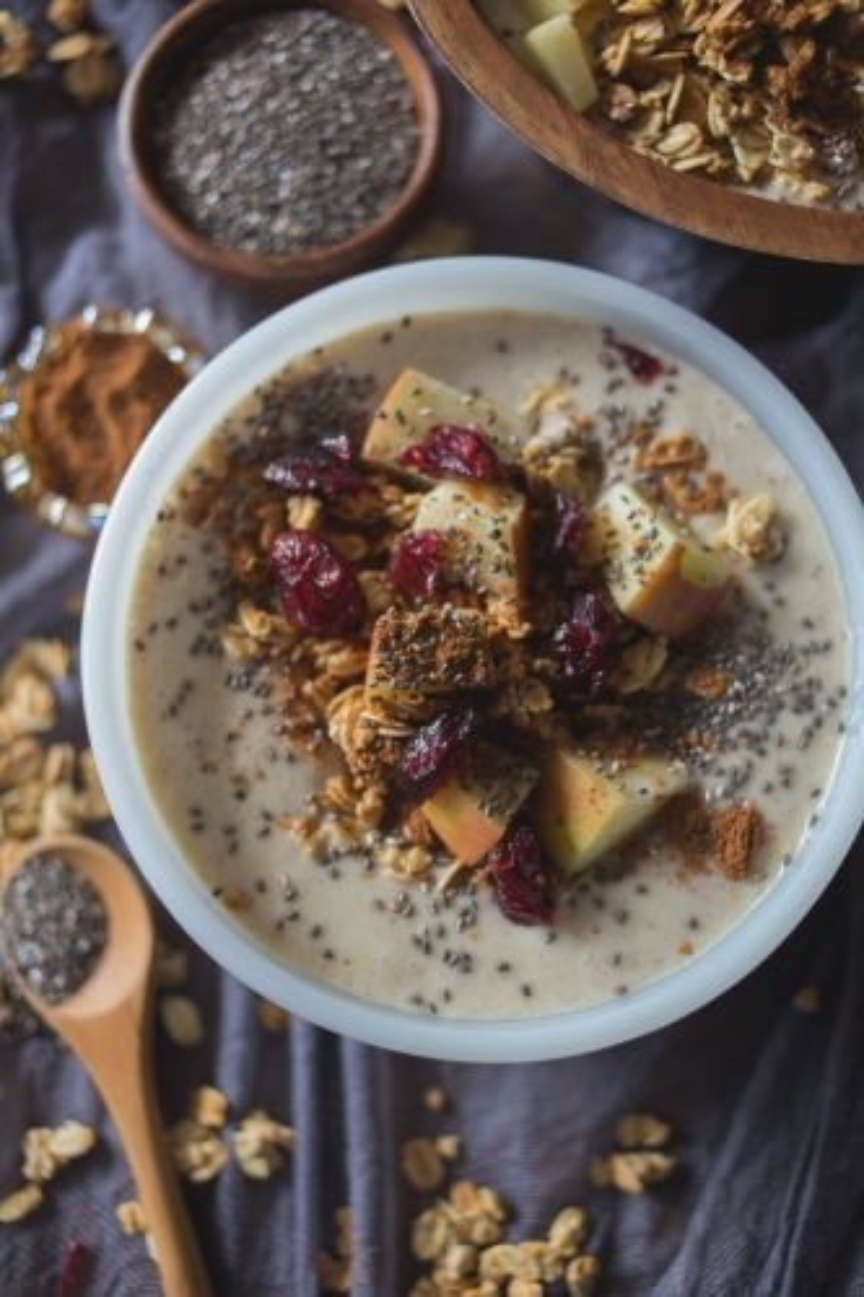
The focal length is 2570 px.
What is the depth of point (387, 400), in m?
0.431
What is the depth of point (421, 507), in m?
0.424
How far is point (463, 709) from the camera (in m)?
0.412
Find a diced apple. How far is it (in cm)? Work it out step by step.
Pixel: (655, 564)
Edges: (598, 501), (704, 618)
Size in pixels = √((704 − 598)² + (618 − 501)²) = 158 px
True size ≈ 2.6 cm
Distance from the camera = focal length × true size / size in pixels = 2570 × 2.6 / 158 = 42.3 cm
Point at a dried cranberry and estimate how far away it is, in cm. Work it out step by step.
Pixel: (315, 584)
Edges: (281, 533), (346, 629)
Size in pixels = √((346 − 281)² + (629 − 533)²) = 116 px
True size ≈ 1.9 cm
Distance from the camera = focal length × true size / size in pixels = 2570 × 1.9 / 116 = 42.1 cm
